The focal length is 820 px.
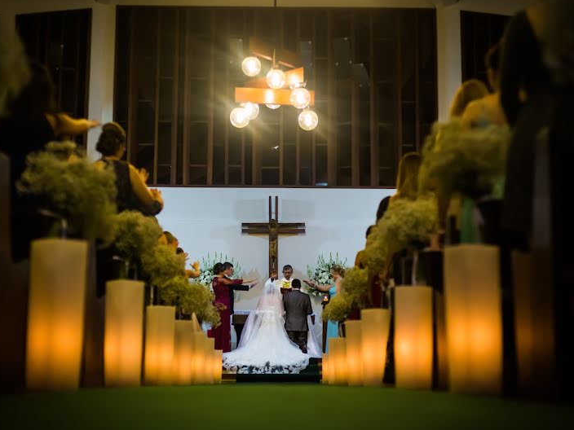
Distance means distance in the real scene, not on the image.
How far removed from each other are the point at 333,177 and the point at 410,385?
10.3 m

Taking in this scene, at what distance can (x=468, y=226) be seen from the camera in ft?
10.3

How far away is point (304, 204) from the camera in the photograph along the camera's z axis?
44.1 ft

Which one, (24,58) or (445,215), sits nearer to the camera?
(24,58)

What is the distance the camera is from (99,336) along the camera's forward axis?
3.94 meters

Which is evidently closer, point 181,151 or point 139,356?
point 139,356

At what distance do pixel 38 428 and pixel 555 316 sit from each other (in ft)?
4.69

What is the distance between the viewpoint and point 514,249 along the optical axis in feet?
9.12

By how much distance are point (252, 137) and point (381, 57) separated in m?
2.54

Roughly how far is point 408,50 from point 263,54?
15.9 ft

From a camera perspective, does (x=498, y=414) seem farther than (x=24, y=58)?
No

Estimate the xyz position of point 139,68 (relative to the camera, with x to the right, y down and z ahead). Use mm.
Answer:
(-2470, -2470, 13796)

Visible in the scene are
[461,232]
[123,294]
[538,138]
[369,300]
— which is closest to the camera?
[538,138]

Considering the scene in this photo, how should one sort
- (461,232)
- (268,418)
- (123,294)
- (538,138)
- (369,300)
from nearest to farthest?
(268,418)
(538,138)
(461,232)
(123,294)
(369,300)

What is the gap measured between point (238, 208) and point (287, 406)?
11128mm

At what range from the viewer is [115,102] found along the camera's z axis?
1368cm

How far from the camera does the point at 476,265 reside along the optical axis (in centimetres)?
274

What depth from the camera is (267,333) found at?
11042 mm

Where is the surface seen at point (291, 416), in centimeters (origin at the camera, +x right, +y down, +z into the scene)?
(1, 49, 201)

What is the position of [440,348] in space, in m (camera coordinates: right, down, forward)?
(0.64, 0.56, 3.44)

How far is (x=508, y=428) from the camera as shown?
1761mm

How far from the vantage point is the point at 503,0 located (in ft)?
43.3

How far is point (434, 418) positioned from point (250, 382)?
671cm
